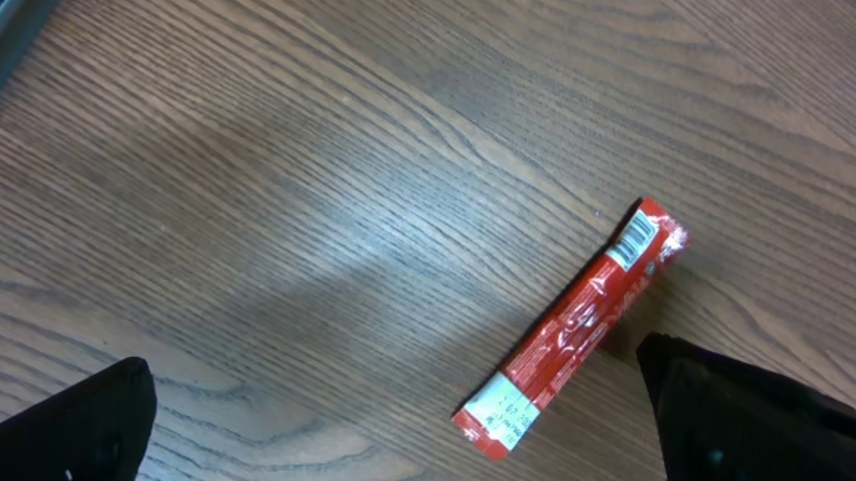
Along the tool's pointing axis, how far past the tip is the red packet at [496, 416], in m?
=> 0.096 m forward.
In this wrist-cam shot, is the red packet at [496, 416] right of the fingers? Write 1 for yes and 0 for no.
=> 1
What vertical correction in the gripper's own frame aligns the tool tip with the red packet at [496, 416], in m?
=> 0.119 m down.
